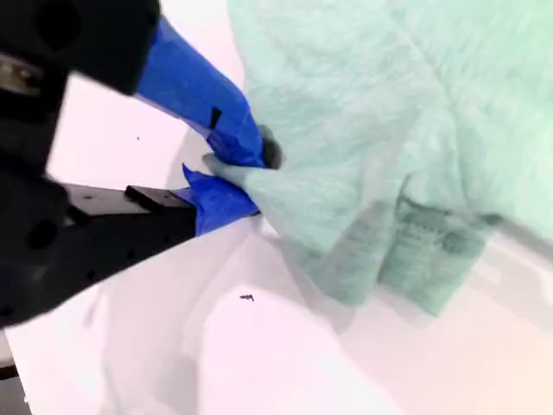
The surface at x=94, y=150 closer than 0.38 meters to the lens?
yes
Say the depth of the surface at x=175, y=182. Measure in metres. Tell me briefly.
0.158 meters, roughly.
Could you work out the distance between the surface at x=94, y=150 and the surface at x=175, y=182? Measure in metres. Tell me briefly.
Looks like 0.094 meters.
